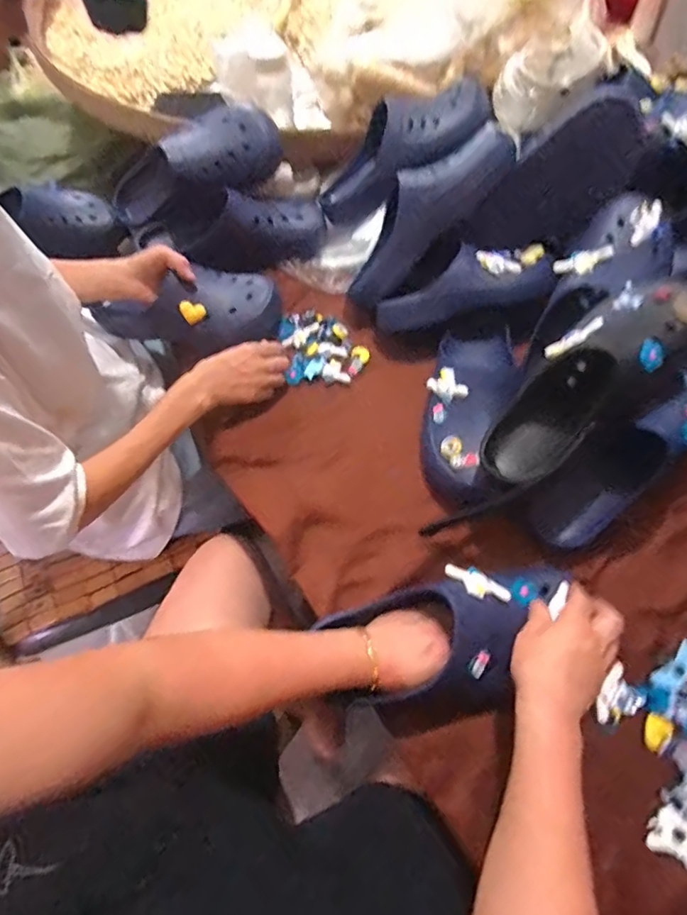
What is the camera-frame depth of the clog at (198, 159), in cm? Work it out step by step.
Edge pixels: (116, 208), (276, 126)
Actual size parallel to the image plane ≈ 27.5 cm
Size in the image = √((276 − 116)² + (208 − 126)²) = 180 px
Focal length ≈ 520 px
Distance = focal length × actual size ÷ size in the image = 520 × 27.5 ÷ 180 = 79.4 cm
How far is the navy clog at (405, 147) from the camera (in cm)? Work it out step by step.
Edge pixels: (319, 202), (478, 82)
Actual size parallel to the image plane ≈ 29.8 cm
Size in the image = √((478 − 319)² + (202 − 82)²) = 199 px
Distance = focal length × actual size ÷ size in the image = 520 × 29.8 ÷ 199 = 77.9 cm
